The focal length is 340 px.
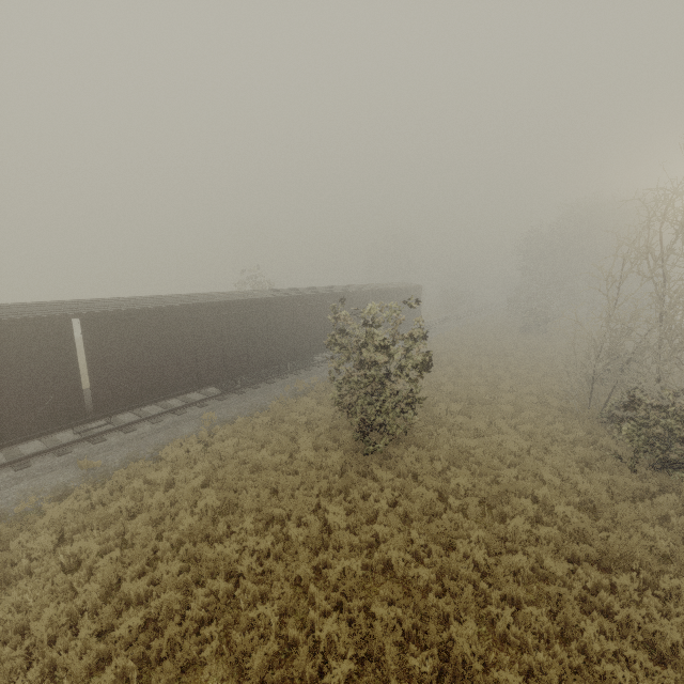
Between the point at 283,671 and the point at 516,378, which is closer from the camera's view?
the point at 283,671

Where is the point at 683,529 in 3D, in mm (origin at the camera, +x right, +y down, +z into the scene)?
(8955, 4919, 8969)

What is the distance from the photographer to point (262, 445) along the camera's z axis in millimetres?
13633

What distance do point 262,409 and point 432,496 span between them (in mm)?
9193

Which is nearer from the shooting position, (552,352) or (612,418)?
(612,418)

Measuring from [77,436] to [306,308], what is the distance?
1174 cm

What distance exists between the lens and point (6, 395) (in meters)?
9.79

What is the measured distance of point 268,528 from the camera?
8797mm

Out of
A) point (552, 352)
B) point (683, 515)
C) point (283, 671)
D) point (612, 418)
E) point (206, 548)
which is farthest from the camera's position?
point (552, 352)

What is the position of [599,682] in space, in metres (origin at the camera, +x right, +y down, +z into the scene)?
(4.27, 5.65, 5.68)

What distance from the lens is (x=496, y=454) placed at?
1252 cm

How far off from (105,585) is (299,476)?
17.4ft

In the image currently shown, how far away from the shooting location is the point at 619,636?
6430 mm

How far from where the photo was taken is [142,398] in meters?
12.8

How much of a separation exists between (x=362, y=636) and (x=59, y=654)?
543 centimetres

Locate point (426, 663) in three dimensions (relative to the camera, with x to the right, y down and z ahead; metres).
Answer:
(1.39, 5.27, 5.61)

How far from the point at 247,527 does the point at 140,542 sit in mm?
2635

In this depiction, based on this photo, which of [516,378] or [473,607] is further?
[516,378]

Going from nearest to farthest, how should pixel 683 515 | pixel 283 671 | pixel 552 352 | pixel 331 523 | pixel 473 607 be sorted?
pixel 283 671
pixel 473 607
pixel 331 523
pixel 683 515
pixel 552 352

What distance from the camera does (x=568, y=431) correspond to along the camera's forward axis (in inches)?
558

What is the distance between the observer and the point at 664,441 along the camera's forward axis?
11.1 metres

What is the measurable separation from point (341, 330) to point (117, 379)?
8.10 m
